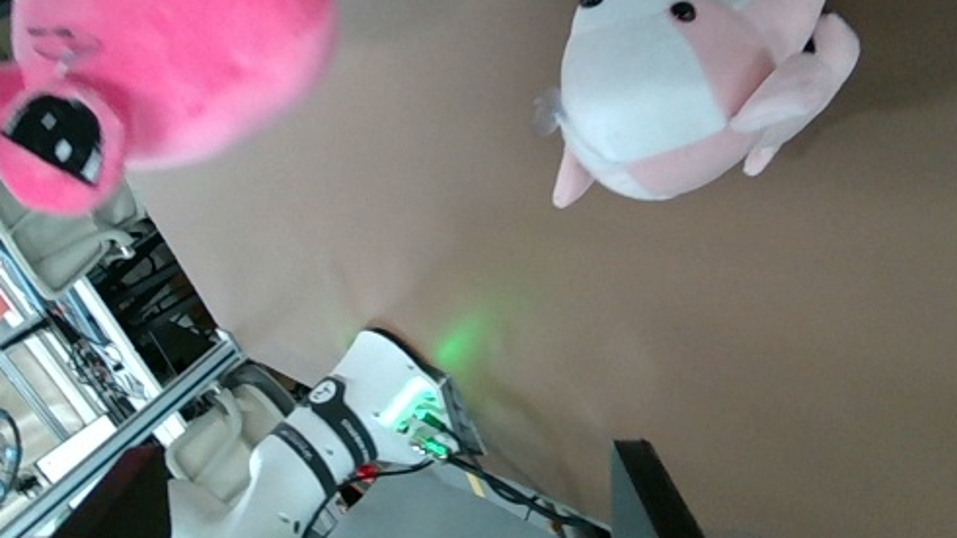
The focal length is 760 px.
> Shift the hand to face the plush @ column 694, row 75: how much over and up or down?
12.6 centimeters right and 8.6 centimeters up
> depth from camera for the plush @ column 694, row 75
~33.7 centimeters
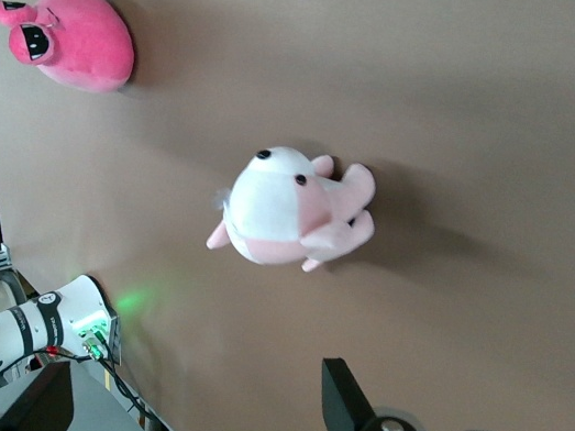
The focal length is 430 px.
> Shift the hand to face the plush @ column 287, row 214: how much over and up or down?
6.9 centimeters right and 3.1 centimeters up
> depth from camera for the plush @ column 287, row 214
~38.7 centimeters
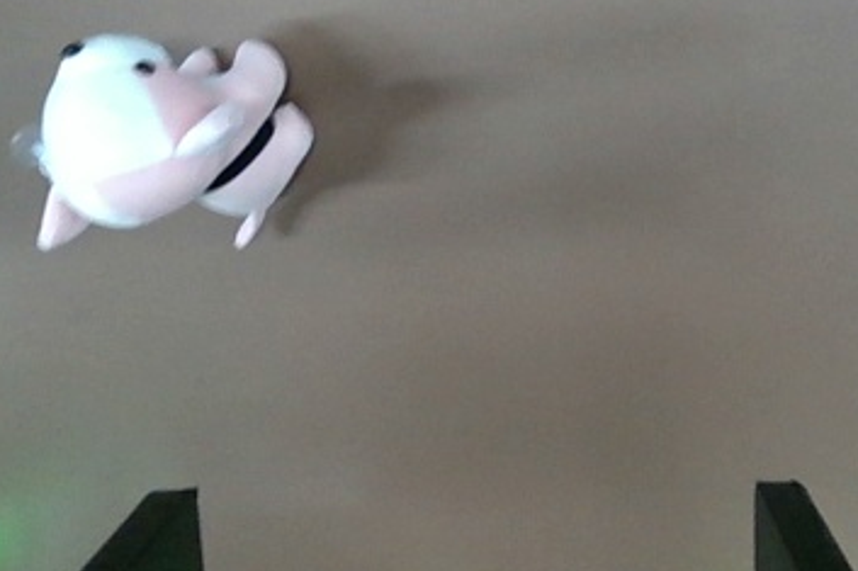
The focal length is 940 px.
> Shift the hand to face the plush @ column 144, row 137: how much over and up or down?
21.8 centimeters left and 2.8 centimeters up
> depth from camera for the plush @ column 144, row 137
~54.6 centimeters
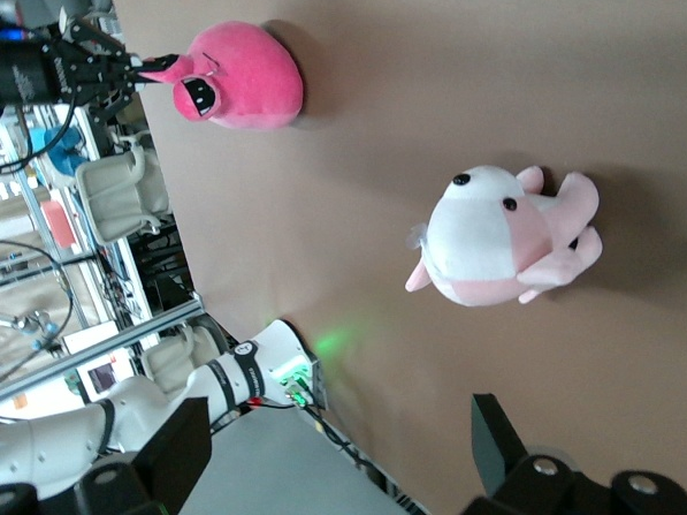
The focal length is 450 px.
> Shift the hand to face the plush @ column 500, row 241: how much over and up or down?
11.0 centimeters right and 3.9 centimeters up
> depth from camera for the plush @ column 500, row 241
~33.6 centimeters
